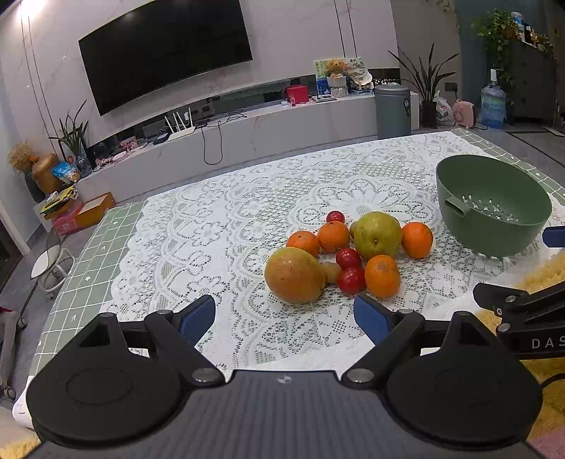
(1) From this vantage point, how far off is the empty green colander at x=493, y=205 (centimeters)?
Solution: 35.4 centimeters.
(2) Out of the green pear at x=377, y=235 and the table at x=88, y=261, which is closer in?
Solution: The green pear, I think.
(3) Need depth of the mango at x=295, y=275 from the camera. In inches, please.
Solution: Its depth is about 10.7 inches.
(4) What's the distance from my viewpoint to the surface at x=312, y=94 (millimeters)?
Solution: It's 1806 millimeters away.
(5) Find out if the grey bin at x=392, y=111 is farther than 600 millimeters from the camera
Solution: yep
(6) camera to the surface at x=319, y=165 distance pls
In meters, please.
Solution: The surface at x=319, y=165 sits about 0.585 meters away.
